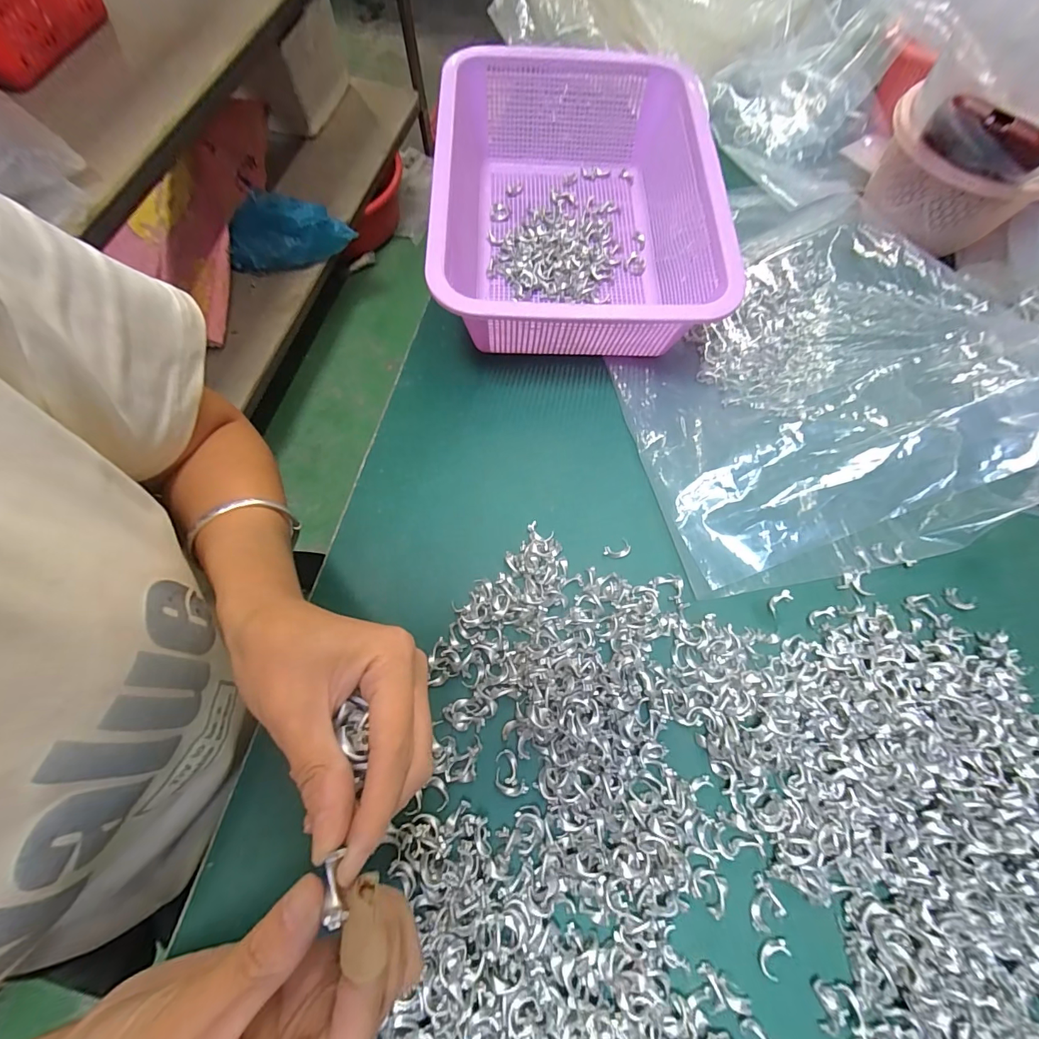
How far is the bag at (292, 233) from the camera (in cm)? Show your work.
Edge pixels: (229, 233), (356, 233)
Physical span ~ 29.5 cm
Apparent span = 356 - 229 = 127 px
Focal length ~ 440 px
Distance from the camera = focal length * physical span / apparent span = 440 * 29.5 / 127 = 102.2 cm
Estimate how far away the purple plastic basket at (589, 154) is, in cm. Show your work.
Edge pixels: (425, 252), (741, 252)
Physical span ~ 26.7 cm
Apparent span = 741 - 425 = 316 px
Distance from the camera = focal length * physical span / apparent span = 440 * 26.7 / 316 = 37.2 cm
